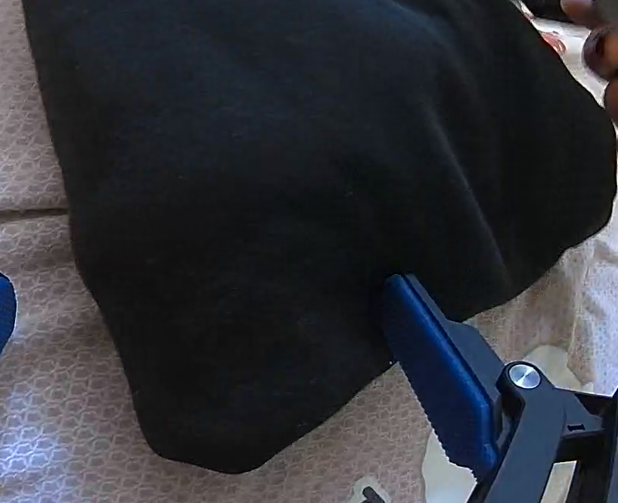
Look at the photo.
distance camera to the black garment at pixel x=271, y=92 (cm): 9.9
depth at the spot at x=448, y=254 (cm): 12.5
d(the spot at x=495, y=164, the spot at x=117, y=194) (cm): 11.1
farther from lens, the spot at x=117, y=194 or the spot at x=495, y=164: spot at x=495, y=164
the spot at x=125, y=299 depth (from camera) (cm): 10.1
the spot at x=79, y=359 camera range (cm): 11.6
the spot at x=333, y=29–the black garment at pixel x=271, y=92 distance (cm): 2.5
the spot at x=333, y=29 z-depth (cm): 10.4
